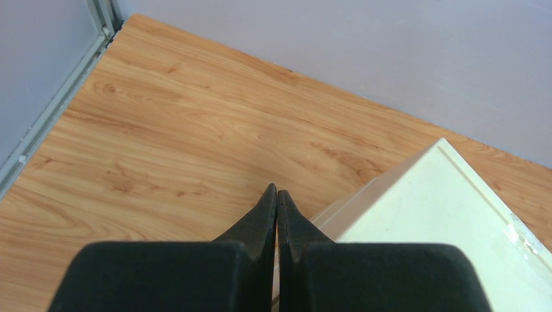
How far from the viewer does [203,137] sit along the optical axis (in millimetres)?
406

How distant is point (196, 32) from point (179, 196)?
27.9cm

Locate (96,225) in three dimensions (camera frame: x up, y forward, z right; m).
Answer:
(-0.081, 0.328, -0.207)

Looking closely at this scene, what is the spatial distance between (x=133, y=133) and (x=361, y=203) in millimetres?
330

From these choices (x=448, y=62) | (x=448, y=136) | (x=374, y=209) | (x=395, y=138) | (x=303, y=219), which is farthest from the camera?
(x=448, y=136)

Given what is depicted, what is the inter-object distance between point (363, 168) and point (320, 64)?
0.611 feet

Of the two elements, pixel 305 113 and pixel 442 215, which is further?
pixel 305 113

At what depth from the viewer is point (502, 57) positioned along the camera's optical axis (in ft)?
1.281

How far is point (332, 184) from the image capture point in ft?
1.406

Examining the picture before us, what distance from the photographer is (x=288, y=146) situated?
0.435 m

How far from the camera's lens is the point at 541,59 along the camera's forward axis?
381mm

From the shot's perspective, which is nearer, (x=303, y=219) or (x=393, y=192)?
(x=303, y=219)

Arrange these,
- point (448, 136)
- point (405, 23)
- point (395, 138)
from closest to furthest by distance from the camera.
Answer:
point (405, 23) → point (395, 138) → point (448, 136)

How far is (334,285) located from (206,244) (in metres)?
0.016

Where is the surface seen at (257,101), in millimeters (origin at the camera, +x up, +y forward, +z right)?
(87, 454, -30)

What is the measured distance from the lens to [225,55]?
0.476 meters

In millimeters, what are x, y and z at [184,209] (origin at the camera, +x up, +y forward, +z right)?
(-68, 359, -116)

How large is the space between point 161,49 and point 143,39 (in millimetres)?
33

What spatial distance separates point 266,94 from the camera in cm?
46.4

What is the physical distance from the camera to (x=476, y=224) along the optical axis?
0.167 m

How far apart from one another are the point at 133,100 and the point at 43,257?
218 millimetres

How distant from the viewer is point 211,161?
39.5 cm

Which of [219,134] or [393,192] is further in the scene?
[219,134]
